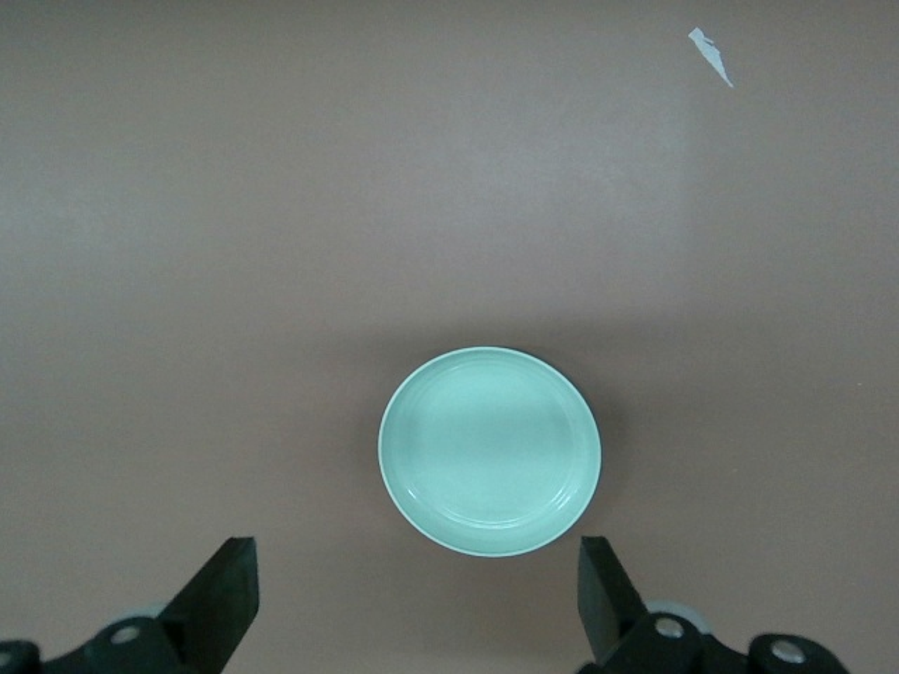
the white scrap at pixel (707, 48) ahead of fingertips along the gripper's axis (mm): 286
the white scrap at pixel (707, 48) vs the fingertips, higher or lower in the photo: higher
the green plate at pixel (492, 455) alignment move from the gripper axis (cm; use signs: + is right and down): 5, 7
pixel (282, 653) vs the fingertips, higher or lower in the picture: lower
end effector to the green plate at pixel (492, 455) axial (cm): 33
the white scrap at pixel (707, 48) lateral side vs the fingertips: right
